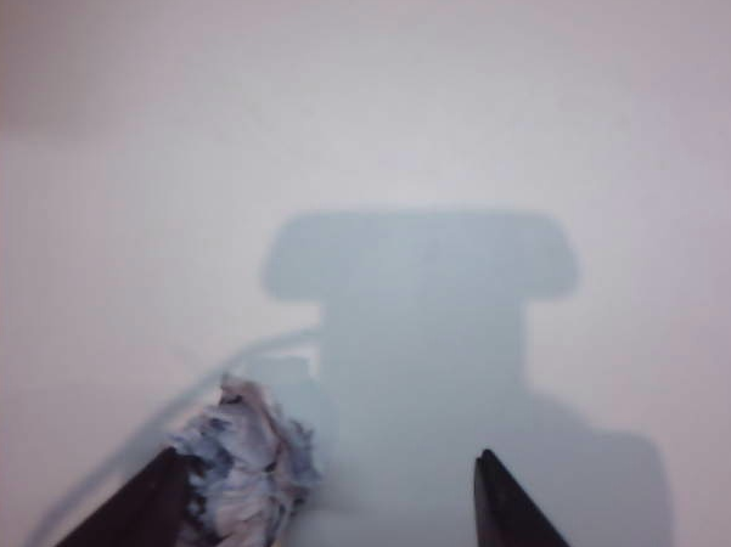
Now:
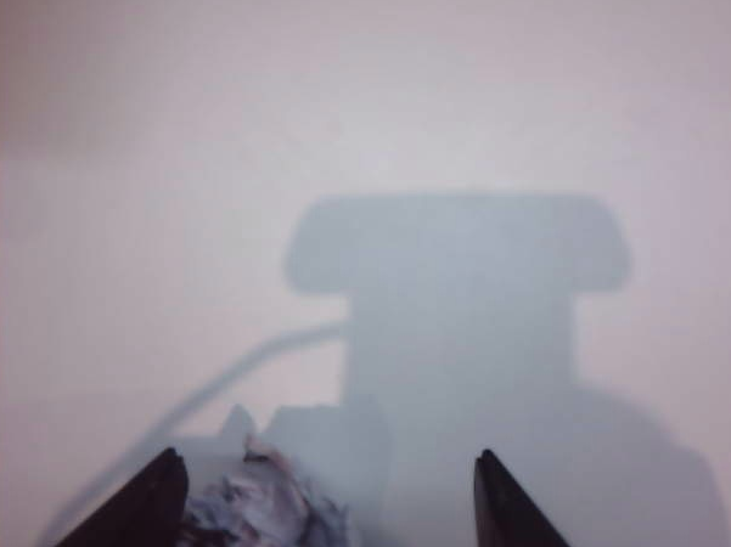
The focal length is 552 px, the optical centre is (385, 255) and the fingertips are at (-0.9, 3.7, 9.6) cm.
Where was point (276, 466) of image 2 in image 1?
[249, 406]
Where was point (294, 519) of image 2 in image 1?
[265, 448]
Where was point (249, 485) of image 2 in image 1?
[224, 418]
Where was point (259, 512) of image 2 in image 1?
[233, 440]
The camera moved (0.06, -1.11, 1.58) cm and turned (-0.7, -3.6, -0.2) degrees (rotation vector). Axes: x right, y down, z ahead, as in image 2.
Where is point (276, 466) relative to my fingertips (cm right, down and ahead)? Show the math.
Match in image 1: (249, 406)
Lens distortion: small
With the camera's turn undone = (249, 406) rotated by (0.7, 3.6, 0.2) degrees = (285, 396)
Parallax in y = 396 − 466 = -70 px
Pixels from centre = 396 − 255 = 141 px
Depth = (focal length × move down − pixels from centre × move ahead) ÷ parallax = (552 × (-1.11) − 141 × 1.58) ÷ (-70) = (-612.72 − 222.78) ÷ (-70) = -835.5 ÷ (-70) = 11.9 cm
Right of the camera = (x − centre x) × depth ÷ focal length = (276 − 385) × 11.9 ÷ 552 = -2.3 cm
Down from the camera = (y − centre y) × depth ÷ focal length = (466 − 255) × 11.9 ÷ 552 = 4.5 cm
Offset = (right, down, depth) − fingertips = (-2.3, 4.5, 11.9) − (-0.9, 3.7, 9.6) = (-1.4, 0.8, 2.3) cm
Is that point where the fingertips would close? no
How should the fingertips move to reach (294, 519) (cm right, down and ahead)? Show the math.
Match in image 1: (265, 448)
Lens distortion: small
With the camera's turn undone = (265, 448) rotated by (0.7, 3.6, 0.2) degrees = (301, 438)
Parallax in y = 438 − 519 = -81 px
Pixels from centre = 438 − 255 = 183 px
Depth = (focal length × move down − pixels from centre × move ahead) ÷ parallax = (552 × (-1.11) − 183 × 1.58) ÷ (-81) = (-612.72 − 289.14) ÷ (-81) = -901.86 ÷ (-81) = 11.1 cm
Right of the camera = (x − centre x) × depth ÷ focal length = (294 − 385) × 11.1 ÷ 552 = -1.8 cm
Down from the camera = (y − centre y) × depth ÷ focal length = (519 − 255) × 11.1 ÷ 552 = 5.3 cm
Offset = (right, down, depth) − fingertips = (-1.8, 5.3, 11.1) − (-0.9, 3.7, 9.6) = (-0.9, 1.6, 1.5) cm
Is that point where the fingertips would close? no
